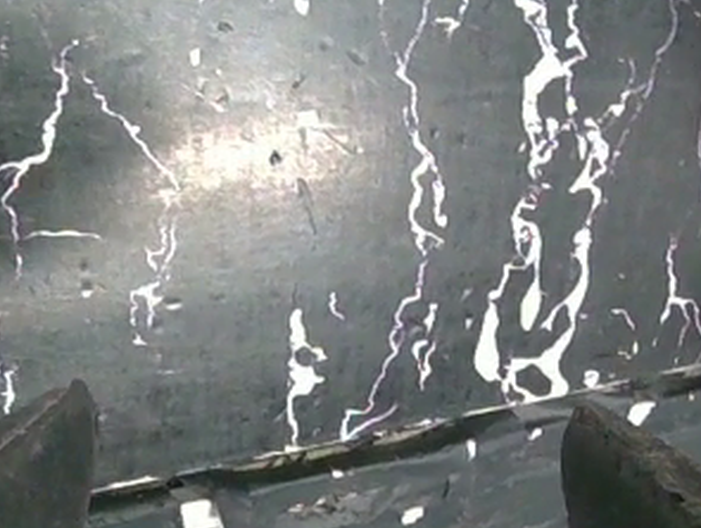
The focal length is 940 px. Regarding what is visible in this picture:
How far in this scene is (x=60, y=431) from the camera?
133 millimetres

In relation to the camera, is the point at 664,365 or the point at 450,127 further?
the point at 664,365

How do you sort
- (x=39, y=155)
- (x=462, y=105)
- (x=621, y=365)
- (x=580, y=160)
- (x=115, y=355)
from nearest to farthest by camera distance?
(x=39, y=155) < (x=115, y=355) < (x=462, y=105) < (x=580, y=160) < (x=621, y=365)

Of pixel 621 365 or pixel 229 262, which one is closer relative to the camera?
pixel 229 262

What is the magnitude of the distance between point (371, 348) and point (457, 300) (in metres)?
0.030

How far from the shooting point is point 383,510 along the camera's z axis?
298mm

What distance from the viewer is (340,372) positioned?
270mm

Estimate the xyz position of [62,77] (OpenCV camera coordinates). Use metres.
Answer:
(-0.065, -0.042, 0.211)

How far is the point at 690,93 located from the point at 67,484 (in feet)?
0.771

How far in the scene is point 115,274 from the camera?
9.08 inches

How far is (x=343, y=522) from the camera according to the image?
0.293m

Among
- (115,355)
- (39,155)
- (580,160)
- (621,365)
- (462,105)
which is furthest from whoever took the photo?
(621,365)

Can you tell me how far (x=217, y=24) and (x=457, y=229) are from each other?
9.3 cm

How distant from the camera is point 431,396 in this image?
11.36 inches

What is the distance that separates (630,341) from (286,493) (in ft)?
0.427

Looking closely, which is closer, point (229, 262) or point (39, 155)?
point (39, 155)

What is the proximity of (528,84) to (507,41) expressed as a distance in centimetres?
1.5

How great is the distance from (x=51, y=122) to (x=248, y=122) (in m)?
0.048

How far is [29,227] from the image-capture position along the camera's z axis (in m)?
0.217

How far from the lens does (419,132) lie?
0.257m

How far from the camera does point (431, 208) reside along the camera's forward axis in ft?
0.873

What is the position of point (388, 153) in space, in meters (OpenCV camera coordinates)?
(0.010, -0.030, 0.255)

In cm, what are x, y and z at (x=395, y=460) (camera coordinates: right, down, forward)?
(1.4, 6.2, 29.4)
